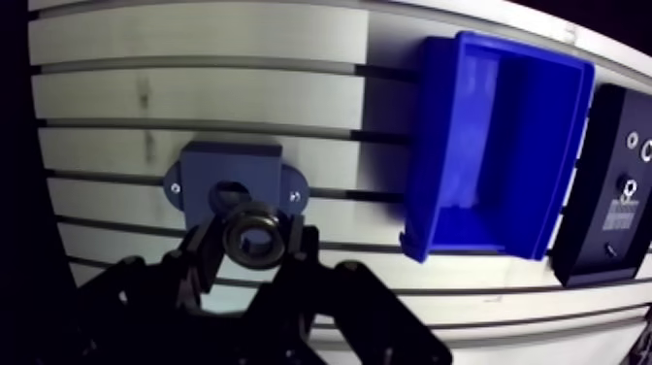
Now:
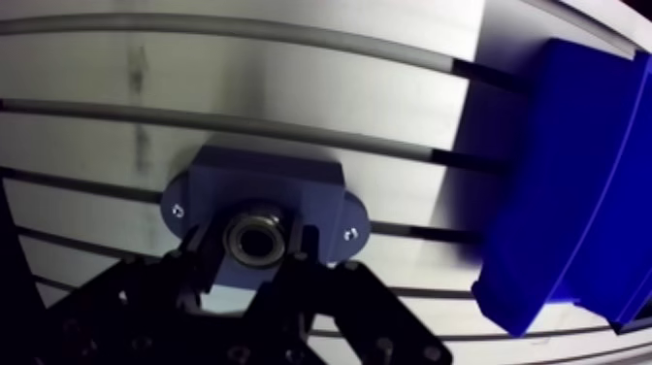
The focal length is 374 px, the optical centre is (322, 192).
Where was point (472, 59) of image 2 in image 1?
[364, 62]
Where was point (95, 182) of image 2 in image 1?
[117, 176]
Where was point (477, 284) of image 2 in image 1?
[404, 236]
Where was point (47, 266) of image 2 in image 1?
[80, 247]
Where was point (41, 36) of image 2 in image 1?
[75, 73]
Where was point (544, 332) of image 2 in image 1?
[495, 289]
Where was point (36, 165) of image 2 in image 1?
[72, 165]
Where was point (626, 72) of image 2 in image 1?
[456, 49]
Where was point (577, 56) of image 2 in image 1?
[438, 46]
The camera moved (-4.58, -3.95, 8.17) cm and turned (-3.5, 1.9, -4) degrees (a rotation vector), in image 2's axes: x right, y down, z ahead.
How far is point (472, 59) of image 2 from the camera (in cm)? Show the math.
Match in image 1: (364, 62)
Lens distortion: too large to triangulate
Depth by eye ~ 16.9 cm
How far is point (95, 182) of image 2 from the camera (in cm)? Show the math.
Match in image 1: (117, 176)
Lens distortion: too large to triangulate
Depth by eye ~ 20.5 cm
